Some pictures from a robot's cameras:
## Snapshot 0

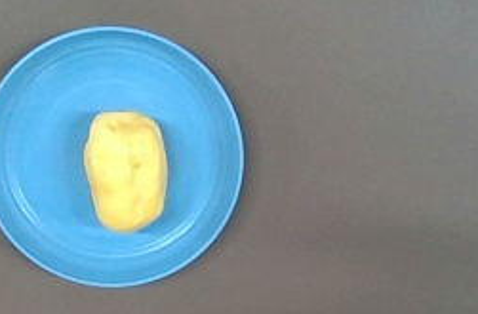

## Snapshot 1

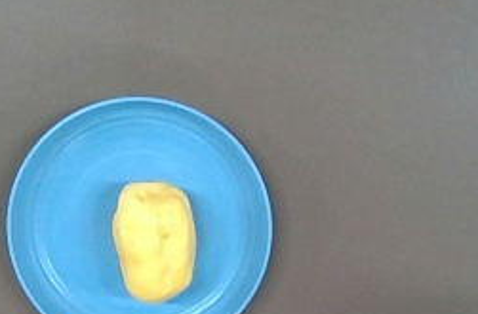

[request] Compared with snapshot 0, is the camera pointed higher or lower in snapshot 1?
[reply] higher
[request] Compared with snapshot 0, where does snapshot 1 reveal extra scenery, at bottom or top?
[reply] top
